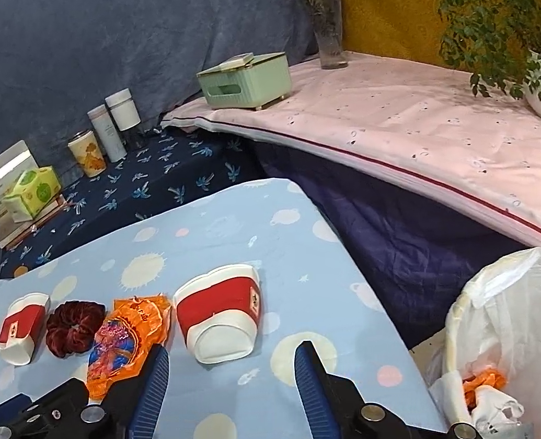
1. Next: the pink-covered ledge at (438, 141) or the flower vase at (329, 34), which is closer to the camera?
The pink-covered ledge
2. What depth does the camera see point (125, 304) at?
32.1 cm
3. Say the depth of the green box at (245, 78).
64.7 cm
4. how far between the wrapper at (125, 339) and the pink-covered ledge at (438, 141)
47.4 cm
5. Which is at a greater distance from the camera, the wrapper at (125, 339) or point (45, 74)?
Point (45, 74)
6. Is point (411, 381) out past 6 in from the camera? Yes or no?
Yes
